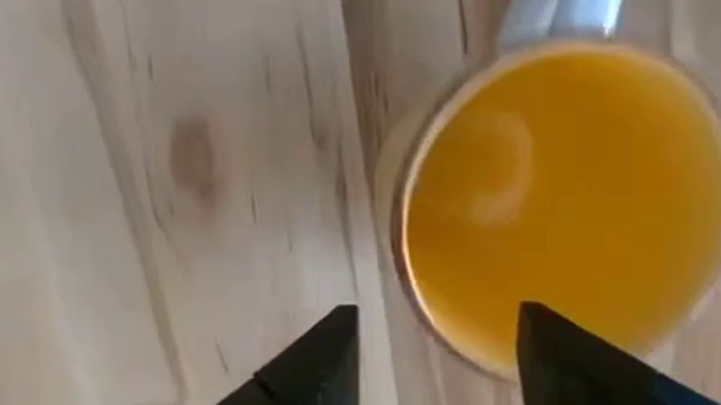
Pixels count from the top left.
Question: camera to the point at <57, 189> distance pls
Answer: The depth is 22.3 centimetres.

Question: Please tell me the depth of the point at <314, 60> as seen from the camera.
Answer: It's about 22.2 centimetres away.

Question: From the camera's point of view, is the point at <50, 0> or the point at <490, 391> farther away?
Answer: The point at <490, 391> sits farther back.

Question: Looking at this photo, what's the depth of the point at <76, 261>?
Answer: 22.9 centimetres, roughly.

